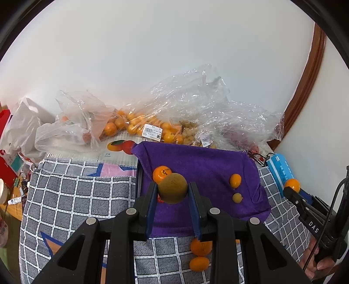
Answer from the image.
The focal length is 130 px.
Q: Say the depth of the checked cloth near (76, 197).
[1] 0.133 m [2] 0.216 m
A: 2
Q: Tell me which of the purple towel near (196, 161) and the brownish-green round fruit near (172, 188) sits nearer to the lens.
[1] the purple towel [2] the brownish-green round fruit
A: 2
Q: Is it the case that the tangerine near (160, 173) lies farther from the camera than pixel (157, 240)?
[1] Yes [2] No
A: 1
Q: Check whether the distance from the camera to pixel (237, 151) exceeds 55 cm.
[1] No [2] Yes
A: 1
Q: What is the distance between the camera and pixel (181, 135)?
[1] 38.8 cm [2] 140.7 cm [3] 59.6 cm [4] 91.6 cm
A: 1
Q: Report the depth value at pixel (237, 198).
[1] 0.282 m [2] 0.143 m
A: 1
